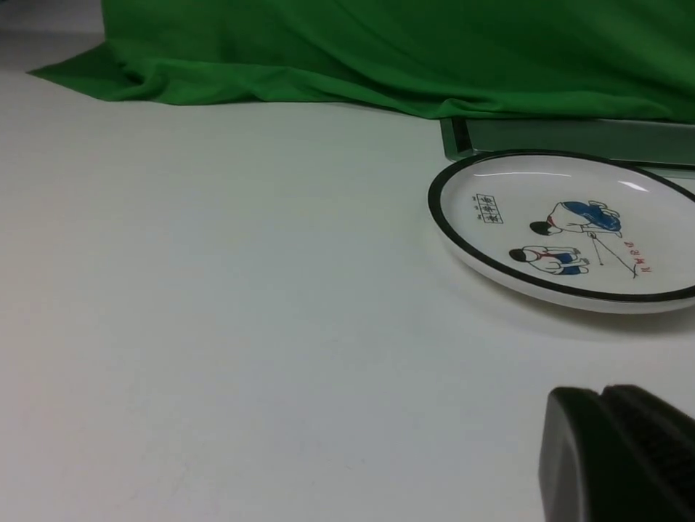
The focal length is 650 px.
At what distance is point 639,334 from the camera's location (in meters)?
0.362

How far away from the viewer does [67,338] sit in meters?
0.343

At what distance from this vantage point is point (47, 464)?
0.908 feet

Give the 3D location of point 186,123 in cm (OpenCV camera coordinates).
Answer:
(-14.2, -12.1, 58.1)

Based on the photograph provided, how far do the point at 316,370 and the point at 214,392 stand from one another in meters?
0.051

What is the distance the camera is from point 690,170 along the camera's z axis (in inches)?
21.09

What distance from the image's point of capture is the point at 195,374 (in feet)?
1.061

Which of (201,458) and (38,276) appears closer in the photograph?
(201,458)

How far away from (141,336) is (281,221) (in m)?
0.138

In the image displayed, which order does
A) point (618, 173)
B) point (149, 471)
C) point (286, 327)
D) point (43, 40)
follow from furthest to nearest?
1. point (43, 40)
2. point (618, 173)
3. point (286, 327)
4. point (149, 471)

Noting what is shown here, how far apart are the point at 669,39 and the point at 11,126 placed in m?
0.578

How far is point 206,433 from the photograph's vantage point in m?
0.293

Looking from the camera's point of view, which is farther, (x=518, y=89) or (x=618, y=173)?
(x=518, y=89)

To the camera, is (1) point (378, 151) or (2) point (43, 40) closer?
(1) point (378, 151)

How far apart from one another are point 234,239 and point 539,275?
0.193 metres

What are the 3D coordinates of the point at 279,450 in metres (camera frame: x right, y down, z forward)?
(-0.030, 0.083, 0.286)

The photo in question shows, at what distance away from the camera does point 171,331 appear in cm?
35.0

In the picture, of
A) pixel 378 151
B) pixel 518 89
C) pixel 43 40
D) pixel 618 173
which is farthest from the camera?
pixel 43 40

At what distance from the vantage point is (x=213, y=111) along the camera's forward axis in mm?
608

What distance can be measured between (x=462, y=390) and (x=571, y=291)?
0.281ft

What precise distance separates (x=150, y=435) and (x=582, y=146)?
43.5 centimetres

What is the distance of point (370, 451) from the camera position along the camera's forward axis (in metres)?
0.288

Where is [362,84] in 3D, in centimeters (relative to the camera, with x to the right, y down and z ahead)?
(1.5, -16.9, 63.0)
